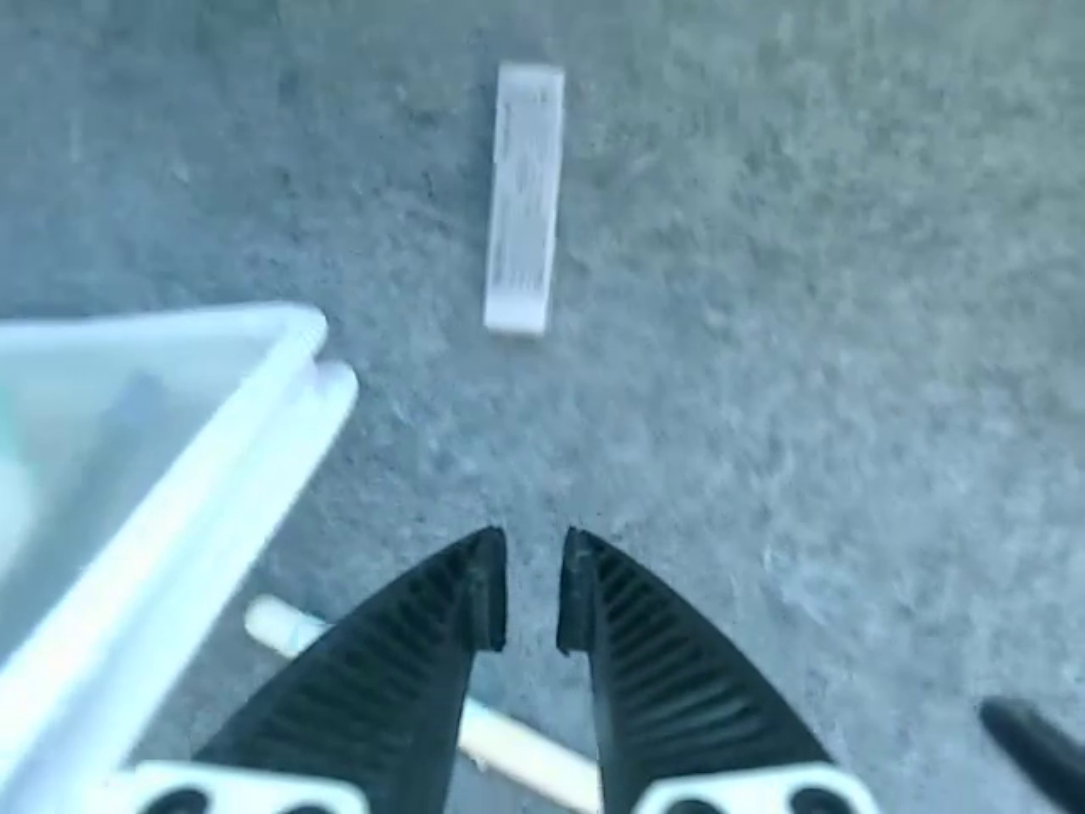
How wide do my fingers need to spread to hold the small white stick?
[a] 43 mm [b] 17 mm [c] 27 mm [d] 68 mm
Answer: b
how far away is the small white stick from the camera in this shot
[a] 410 mm [b] 285 mm [c] 199 mm [d] 589 mm
Answer: c
How far does the small white stick extend at its longest?
[a] 67 mm [b] 46 mm [c] 32 mm [d] 22 mm
Answer: a
